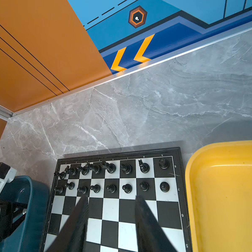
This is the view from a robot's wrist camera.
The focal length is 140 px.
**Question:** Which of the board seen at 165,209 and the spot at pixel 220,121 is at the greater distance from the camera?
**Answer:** spot at pixel 220,121

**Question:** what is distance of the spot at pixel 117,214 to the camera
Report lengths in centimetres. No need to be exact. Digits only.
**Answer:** 27

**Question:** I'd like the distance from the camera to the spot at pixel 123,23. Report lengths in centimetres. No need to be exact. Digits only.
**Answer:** 36

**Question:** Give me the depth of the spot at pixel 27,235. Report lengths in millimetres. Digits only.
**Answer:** 287

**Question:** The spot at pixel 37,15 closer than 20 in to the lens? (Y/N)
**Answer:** Y

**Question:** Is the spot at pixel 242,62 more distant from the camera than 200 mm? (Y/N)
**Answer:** Y

